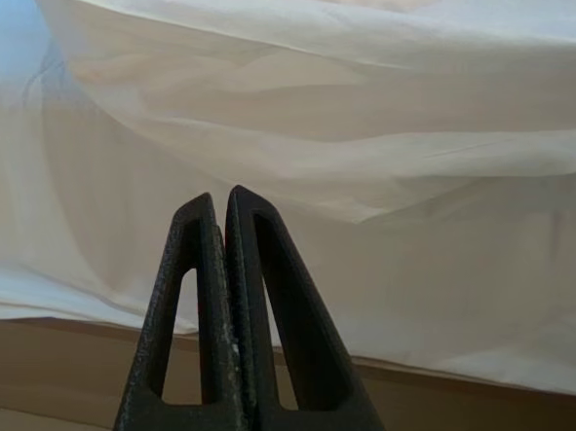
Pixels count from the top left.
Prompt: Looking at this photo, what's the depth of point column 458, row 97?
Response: 11.4 inches

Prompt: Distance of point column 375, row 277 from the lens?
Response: 21.5 inches

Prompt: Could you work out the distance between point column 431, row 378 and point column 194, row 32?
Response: 19.7 inches

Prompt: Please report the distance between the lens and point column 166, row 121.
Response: 13.0 inches

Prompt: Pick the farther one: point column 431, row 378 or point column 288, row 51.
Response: Point column 431, row 378

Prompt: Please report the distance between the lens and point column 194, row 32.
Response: 10.9 inches

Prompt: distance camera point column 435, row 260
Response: 20.9 inches

